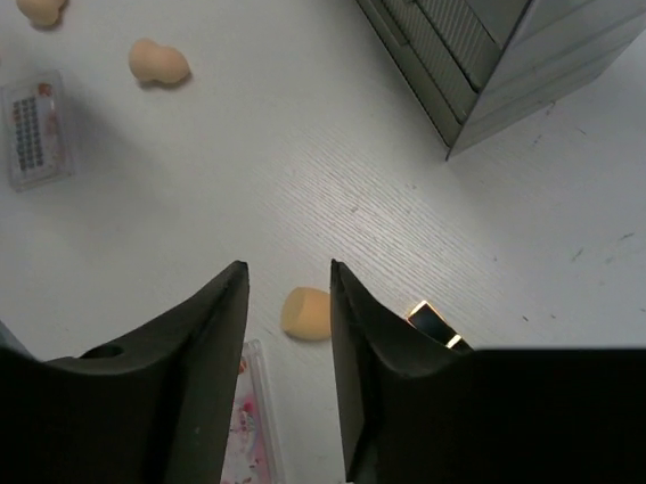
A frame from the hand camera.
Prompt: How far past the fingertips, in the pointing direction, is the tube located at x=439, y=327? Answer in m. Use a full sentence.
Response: For the fingertips to be even with the tube located at x=439, y=327, the arm must advance 0.07 m.

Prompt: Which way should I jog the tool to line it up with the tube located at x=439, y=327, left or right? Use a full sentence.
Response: The tube located at x=439, y=327 is positioned to the gripper's right.

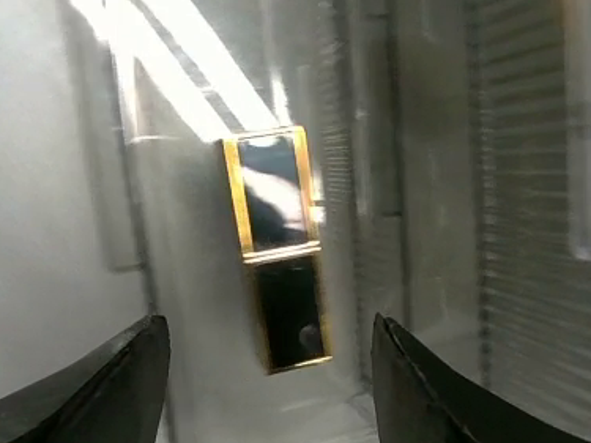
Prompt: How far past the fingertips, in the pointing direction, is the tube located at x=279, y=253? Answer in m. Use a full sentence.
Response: For the fingertips to be even with the tube located at x=279, y=253, the arm must advance 0.04 m.

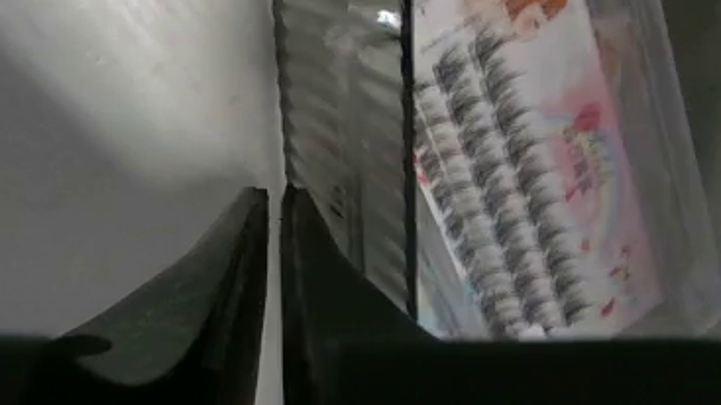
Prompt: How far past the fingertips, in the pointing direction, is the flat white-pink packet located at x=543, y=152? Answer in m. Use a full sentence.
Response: For the fingertips to be even with the flat white-pink packet located at x=543, y=152, the arm must advance 0.02 m.

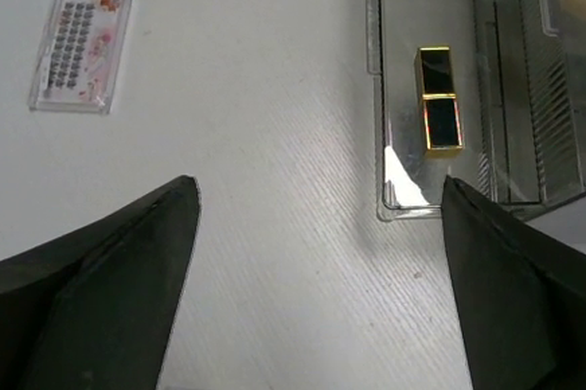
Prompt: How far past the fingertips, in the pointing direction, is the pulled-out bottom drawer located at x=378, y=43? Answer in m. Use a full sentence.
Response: For the fingertips to be even with the pulled-out bottom drawer located at x=378, y=43, the arm must advance 0.20 m.

